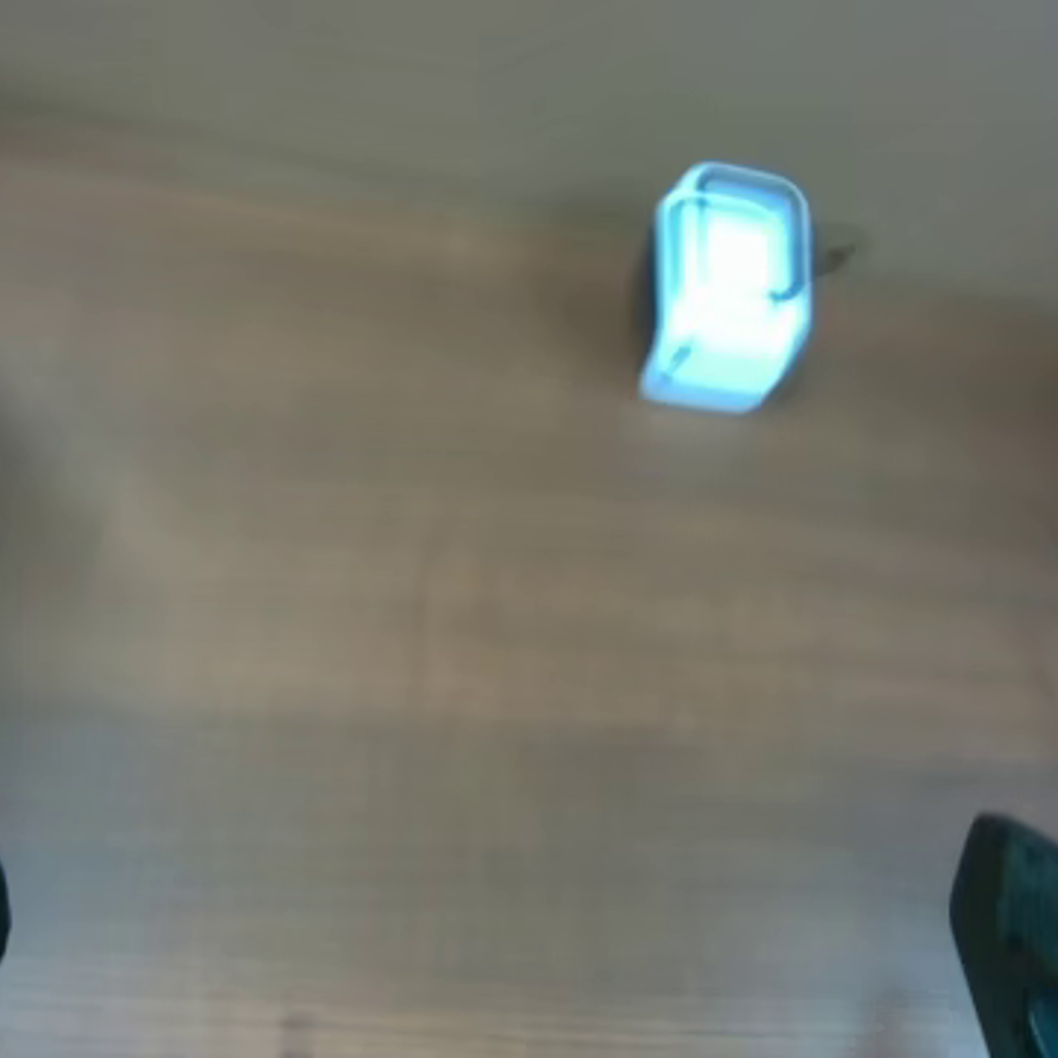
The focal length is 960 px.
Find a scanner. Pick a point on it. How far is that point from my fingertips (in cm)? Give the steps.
Where the fingertips would meet: pixel (471, 869), depth ≈ 9.5 cm
Scanner: pixel (733, 286), depth ≈ 59.0 cm
Ahead = object depth - fingertip depth = 59.0 - 9.5 = 49.5 cm
Right of the fingertips ≈ 15.7 cm
Down from the fingertips ≈ -18.6 cm
Distance = √(ahead² + right² + down²) = √(49.5² + 15.7² + (-18.6)²) = 55.2 cm
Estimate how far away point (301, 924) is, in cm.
38.8
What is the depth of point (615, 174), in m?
0.66
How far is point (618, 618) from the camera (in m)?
0.51
